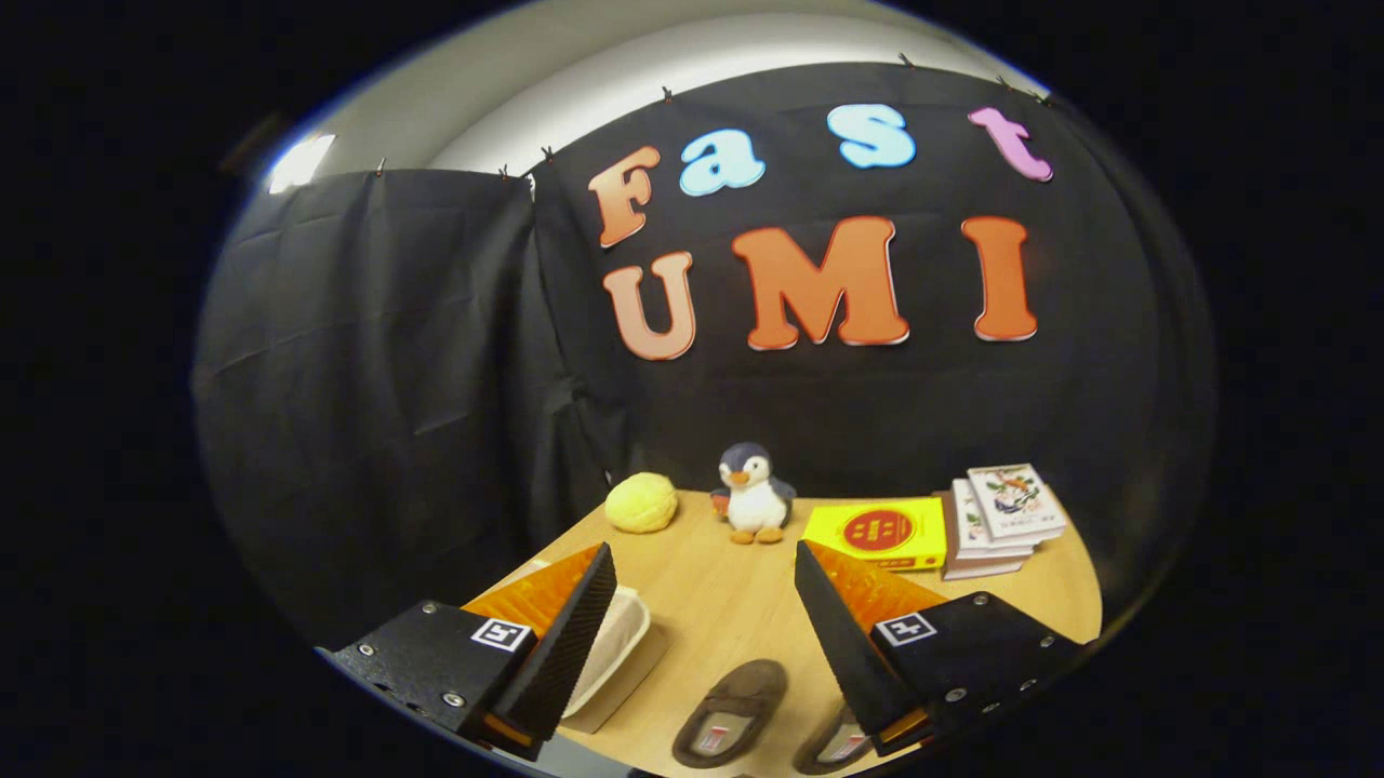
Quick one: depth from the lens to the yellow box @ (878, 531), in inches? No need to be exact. Looks like 21 in.
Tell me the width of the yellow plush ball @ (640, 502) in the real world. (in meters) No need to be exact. My estimate is 0.17 m.
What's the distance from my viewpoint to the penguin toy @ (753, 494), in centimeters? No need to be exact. Roughly 67 cm.
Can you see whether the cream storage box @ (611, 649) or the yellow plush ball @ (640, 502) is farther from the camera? The yellow plush ball, by depth.
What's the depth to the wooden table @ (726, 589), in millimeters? The depth is 543 mm.
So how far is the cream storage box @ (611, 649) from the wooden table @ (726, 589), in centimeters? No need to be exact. Looks like 29 cm.
